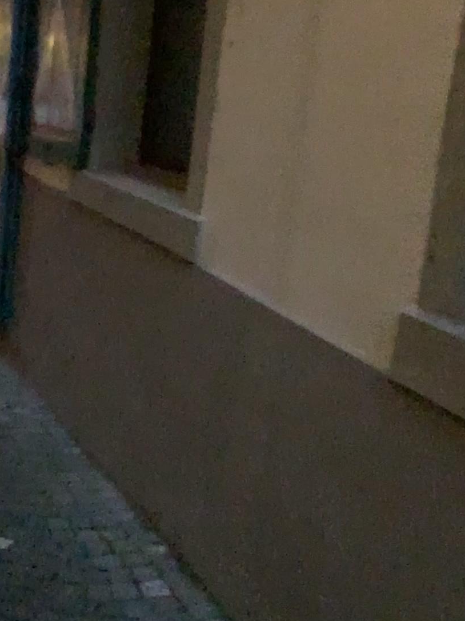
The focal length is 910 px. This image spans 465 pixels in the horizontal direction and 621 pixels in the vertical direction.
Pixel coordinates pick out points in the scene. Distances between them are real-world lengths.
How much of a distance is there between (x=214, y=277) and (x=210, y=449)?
1.65ft

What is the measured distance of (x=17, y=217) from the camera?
15.4 ft

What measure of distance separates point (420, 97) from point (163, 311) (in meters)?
1.38

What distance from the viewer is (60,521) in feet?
9.97

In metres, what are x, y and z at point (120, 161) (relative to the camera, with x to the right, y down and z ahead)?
(-0.46, -0.61, 3.75)

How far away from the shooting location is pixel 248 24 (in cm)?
259

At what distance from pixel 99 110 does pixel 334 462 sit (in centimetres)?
218

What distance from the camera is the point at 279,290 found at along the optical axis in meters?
2.43

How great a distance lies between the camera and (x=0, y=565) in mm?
2741

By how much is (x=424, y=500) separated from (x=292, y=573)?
57 centimetres

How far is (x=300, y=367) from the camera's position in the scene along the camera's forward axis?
2.29m

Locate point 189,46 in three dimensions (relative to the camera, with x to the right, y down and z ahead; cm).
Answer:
(-18, -108, 368)

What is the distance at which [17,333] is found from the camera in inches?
186

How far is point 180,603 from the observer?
2640 millimetres

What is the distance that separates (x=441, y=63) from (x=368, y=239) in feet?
1.43

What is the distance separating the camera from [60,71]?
13.5 ft

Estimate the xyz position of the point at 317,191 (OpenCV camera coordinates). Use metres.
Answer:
(0.21, -0.30, 2.27)
